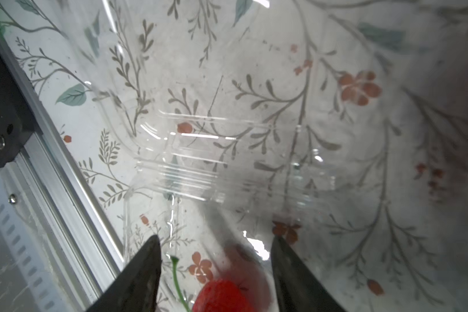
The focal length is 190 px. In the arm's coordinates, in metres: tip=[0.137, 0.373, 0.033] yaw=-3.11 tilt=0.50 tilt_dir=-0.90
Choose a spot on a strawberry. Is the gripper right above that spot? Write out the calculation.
Strawberry: pixel (225, 294)
Spot straight below the gripper: (230, 224)
Error right in the picture: about 0.000 m
Error up in the picture: about -0.034 m
Picture right, in the arm's axes = (cos(yaw), sin(yaw)) = (cos(-3.11), sin(-3.11)) = (-1.000, -0.032)
Picture up, in the arm's axes = (-sin(yaw), cos(yaw)) = (0.032, -1.000)
Move = error right * picture right + error up * picture up = 0.000 * (-1.000, -0.032) + (-0.034) * (0.032, -1.000) = (-0.001, 0.034) m
New position = tip + move = (0.137, 0.373) + (-0.001, 0.034) = (0.136, 0.407) m
Length of the move = sqrt((-0.001)^2 + 0.034^2) = 0.034 m
Lined up (within 0.02 m)? 0.034 >= 0.02, so no
